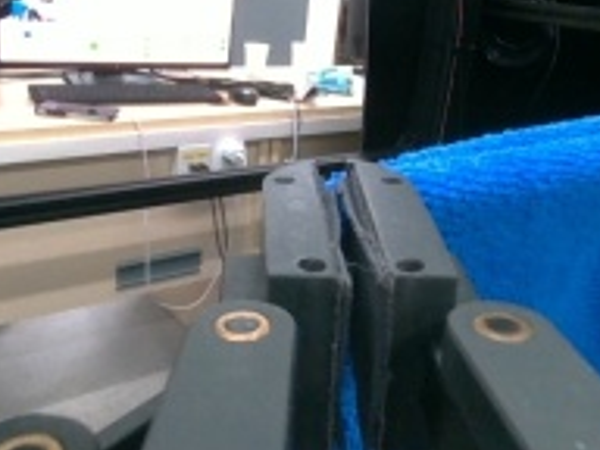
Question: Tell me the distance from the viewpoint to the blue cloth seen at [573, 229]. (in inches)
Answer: 6.5 in

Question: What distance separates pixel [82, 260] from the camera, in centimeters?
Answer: 142.6 cm

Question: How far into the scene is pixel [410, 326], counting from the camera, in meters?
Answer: 0.081 m

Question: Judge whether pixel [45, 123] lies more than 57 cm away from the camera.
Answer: yes

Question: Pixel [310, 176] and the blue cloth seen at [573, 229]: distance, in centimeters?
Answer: 8.0 cm

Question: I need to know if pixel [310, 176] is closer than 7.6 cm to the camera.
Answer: no

